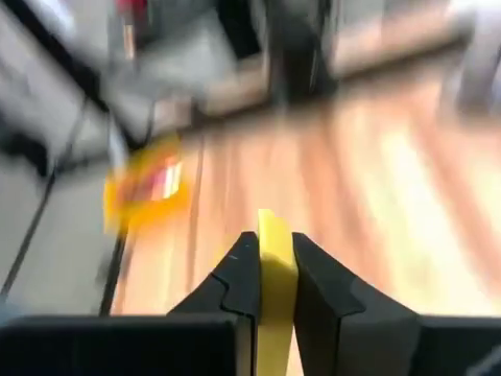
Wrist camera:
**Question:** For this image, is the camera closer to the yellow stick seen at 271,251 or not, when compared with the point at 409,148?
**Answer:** Yes

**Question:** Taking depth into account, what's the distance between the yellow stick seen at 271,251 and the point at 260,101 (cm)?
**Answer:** 62.5

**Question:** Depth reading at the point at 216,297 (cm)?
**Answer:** 6.4

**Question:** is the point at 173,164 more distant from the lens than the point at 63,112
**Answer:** No

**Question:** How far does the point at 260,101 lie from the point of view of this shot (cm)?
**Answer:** 68.3

